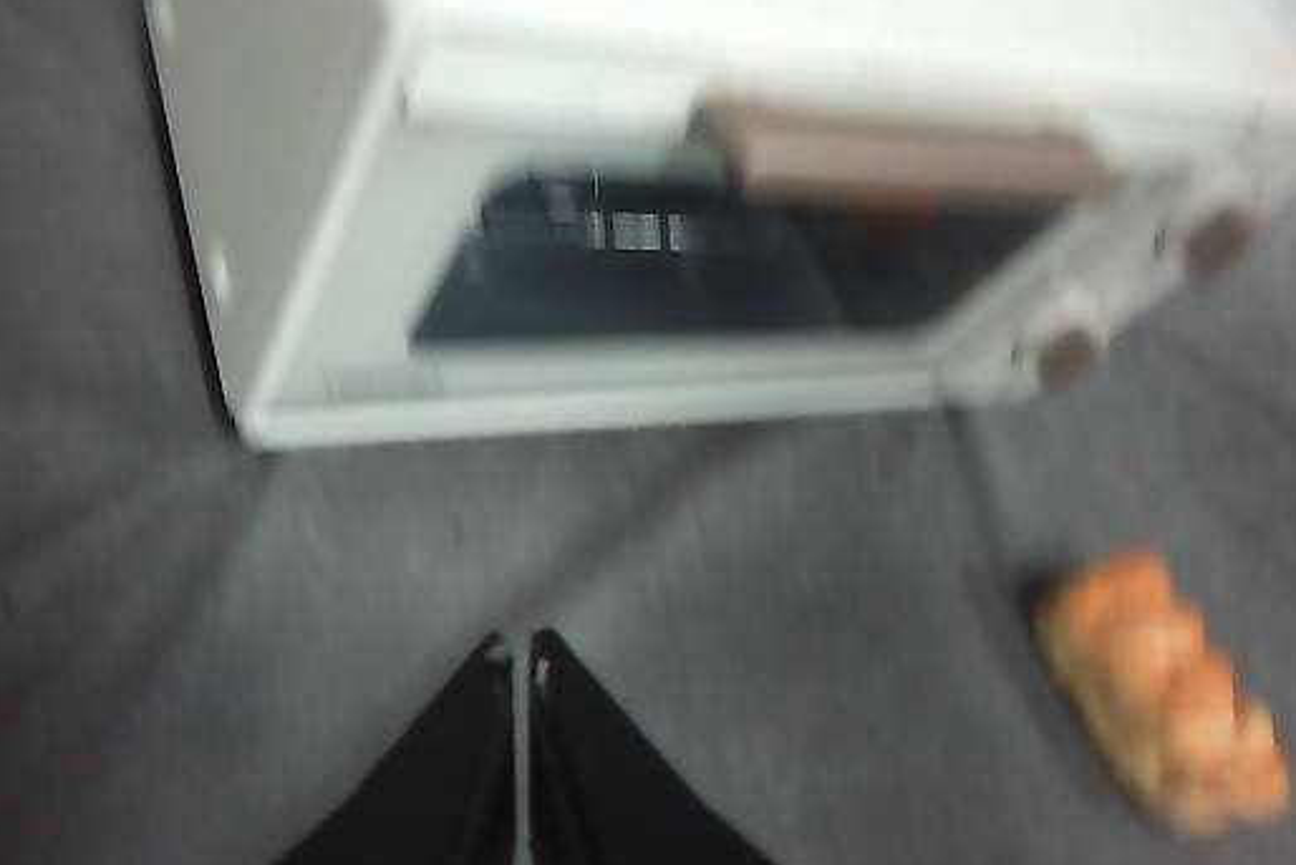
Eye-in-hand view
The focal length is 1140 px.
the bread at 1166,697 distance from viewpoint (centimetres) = 43.2
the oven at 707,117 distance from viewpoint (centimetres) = 27.5
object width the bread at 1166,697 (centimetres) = 5.8
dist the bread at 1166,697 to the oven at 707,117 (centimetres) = 31.0
